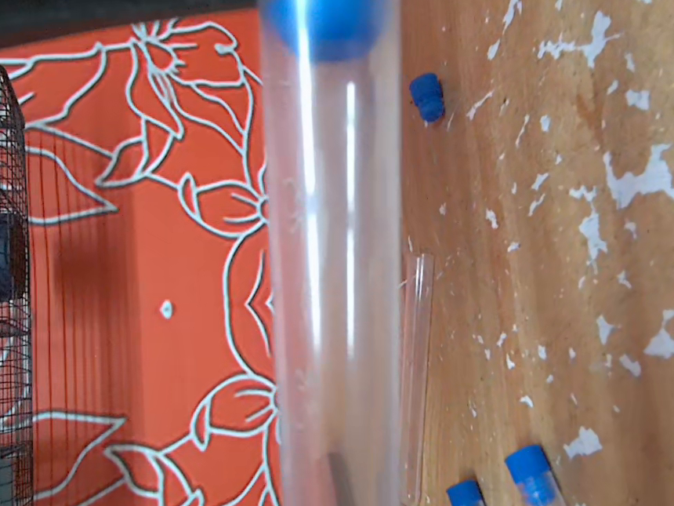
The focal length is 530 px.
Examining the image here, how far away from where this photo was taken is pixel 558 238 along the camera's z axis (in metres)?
0.207

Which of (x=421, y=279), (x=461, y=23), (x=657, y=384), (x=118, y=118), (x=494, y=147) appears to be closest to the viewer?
(x=657, y=384)

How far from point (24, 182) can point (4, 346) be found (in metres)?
0.172

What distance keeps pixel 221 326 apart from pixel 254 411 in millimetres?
109

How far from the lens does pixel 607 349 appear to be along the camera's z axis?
184 mm

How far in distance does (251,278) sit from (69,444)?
27.4 cm

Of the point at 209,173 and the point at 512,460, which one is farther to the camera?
the point at 209,173

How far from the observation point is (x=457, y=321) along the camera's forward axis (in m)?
0.276

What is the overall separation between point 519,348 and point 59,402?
1.804 feet

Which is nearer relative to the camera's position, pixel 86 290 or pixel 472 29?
pixel 472 29

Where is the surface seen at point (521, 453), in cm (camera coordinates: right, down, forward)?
(7.8, 7.9, 21.4)

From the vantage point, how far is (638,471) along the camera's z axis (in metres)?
0.171

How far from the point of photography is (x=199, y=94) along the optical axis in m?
0.719

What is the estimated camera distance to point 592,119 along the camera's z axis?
191 mm

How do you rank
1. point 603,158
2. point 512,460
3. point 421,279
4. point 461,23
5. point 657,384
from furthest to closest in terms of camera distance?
point 421,279
point 461,23
point 512,460
point 603,158
point 657,384

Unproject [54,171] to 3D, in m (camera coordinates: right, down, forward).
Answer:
(-0.333, -0.088, 0.642)

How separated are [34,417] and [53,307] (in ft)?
0.377

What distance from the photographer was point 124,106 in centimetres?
68.4

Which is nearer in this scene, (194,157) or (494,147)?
(494,147)

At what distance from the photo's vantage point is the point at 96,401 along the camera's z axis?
1.993 feet

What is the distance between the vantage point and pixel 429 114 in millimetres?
286

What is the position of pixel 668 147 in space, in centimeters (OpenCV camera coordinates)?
(10.3, -3.0, 16.3)

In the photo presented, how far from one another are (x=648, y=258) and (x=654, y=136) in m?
0.037
